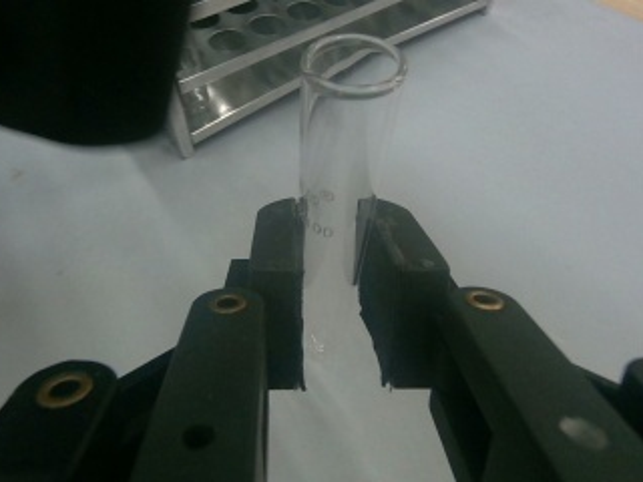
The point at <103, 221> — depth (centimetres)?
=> 19.8 cm
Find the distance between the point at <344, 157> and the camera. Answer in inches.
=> 2.9 in
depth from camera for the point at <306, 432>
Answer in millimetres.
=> 150 mm
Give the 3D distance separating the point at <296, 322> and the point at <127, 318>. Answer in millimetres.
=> 120 mm
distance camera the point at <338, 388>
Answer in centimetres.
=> 16.0 cm
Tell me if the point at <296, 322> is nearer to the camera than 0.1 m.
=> yes
